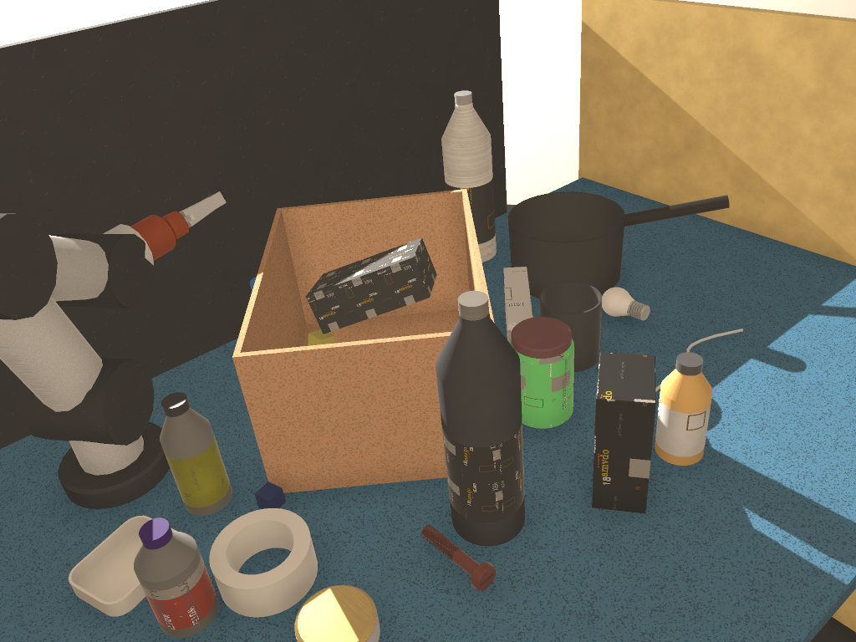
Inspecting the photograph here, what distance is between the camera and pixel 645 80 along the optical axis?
1480 millimetres

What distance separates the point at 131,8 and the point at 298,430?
3.433 m

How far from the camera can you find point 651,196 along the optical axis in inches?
62.50

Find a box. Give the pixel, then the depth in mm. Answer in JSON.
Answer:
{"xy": [373, 286], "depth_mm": 1023}

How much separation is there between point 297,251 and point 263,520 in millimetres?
490

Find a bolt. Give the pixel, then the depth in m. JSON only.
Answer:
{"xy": [463, 560], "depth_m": 0.834}

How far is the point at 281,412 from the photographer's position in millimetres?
902

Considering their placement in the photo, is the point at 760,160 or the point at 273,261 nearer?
the point at 273,261

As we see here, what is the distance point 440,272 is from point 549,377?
347 mm

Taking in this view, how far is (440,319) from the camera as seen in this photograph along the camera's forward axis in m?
1.276

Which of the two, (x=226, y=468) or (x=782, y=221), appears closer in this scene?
(x=226, y=468)

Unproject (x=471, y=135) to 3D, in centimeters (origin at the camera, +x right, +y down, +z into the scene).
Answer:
(7.6, -32.0, 130.4)

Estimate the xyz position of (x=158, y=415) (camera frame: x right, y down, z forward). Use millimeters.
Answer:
(-405, 143, 1134)

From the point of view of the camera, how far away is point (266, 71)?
1.433 m

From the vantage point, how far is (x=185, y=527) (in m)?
0.941

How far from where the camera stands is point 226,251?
152.5 cm

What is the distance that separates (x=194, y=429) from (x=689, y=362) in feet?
1.944

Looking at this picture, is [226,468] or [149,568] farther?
[226,468]

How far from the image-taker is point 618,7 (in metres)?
1.461
